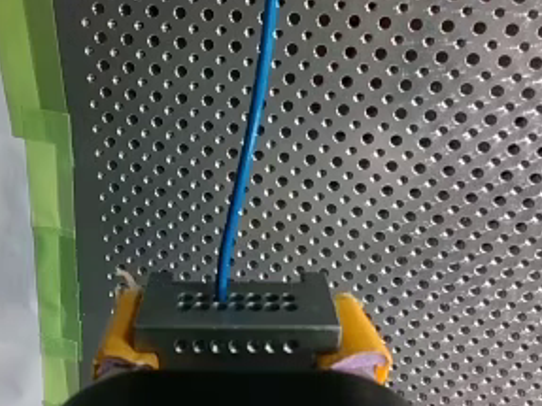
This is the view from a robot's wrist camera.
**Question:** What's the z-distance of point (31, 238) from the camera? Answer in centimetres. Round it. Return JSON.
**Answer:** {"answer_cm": 50}

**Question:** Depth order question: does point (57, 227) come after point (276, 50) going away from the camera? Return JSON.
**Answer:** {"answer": true}

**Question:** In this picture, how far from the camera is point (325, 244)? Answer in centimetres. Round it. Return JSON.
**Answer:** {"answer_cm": 47}

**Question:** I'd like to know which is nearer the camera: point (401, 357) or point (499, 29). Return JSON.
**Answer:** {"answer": "point (499, 29)"}

